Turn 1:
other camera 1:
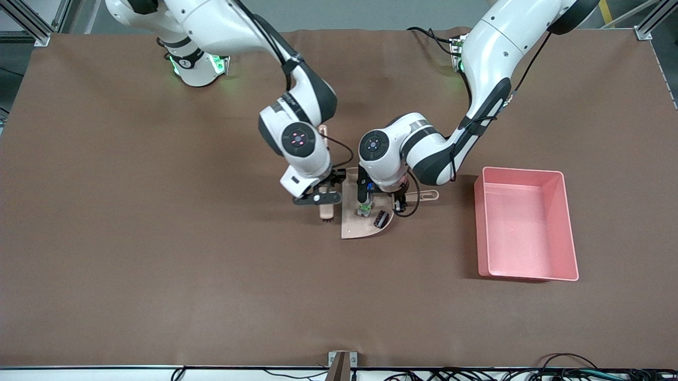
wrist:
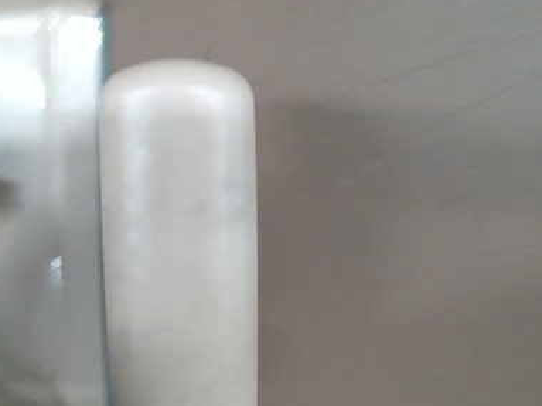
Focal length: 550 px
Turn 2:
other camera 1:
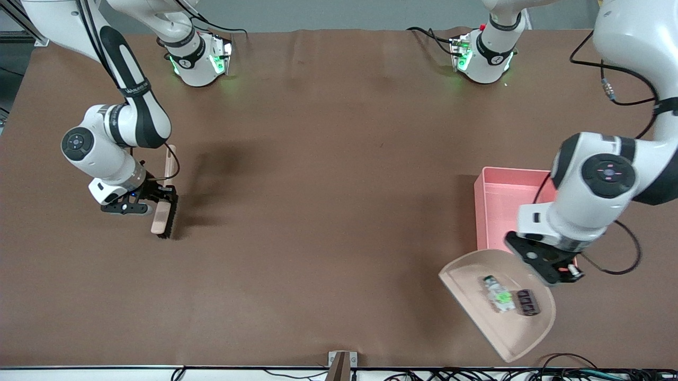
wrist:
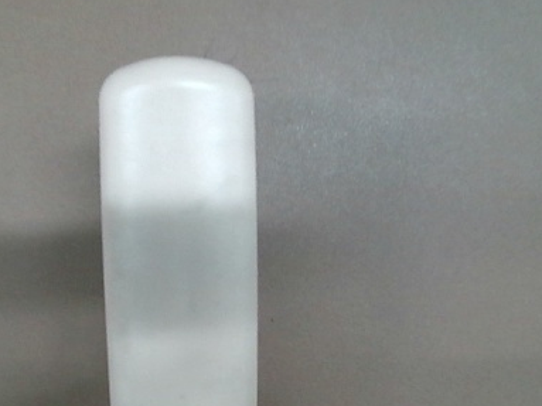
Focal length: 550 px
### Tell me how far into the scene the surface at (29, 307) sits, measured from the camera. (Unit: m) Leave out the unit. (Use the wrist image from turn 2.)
0.212

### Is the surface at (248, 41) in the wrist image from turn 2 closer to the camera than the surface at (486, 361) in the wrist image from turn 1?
yes

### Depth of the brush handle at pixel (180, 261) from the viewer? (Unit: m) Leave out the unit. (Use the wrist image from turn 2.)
0.130

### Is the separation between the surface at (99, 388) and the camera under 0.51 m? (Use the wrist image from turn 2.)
yes

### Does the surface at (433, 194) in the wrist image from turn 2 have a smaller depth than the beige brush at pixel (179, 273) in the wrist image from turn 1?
no

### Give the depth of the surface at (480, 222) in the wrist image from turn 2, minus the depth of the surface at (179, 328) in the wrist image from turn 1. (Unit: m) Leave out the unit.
0.093

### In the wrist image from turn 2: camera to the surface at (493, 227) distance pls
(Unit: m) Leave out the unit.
0.223

